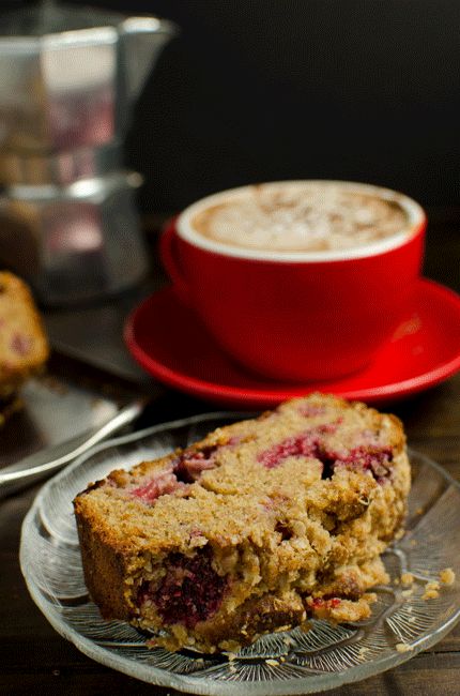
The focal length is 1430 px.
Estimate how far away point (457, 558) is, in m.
0.476
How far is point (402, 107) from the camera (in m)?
0.778
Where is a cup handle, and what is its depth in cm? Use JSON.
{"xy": [173, 262], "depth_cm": 63.2}
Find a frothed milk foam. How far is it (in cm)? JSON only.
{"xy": [300, 218], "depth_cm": 60.2}
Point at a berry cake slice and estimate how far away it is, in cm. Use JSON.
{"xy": [250, 526], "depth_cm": 45.3}
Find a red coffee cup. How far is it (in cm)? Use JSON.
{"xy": [297, 293], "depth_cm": 57.7}
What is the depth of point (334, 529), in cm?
46.9
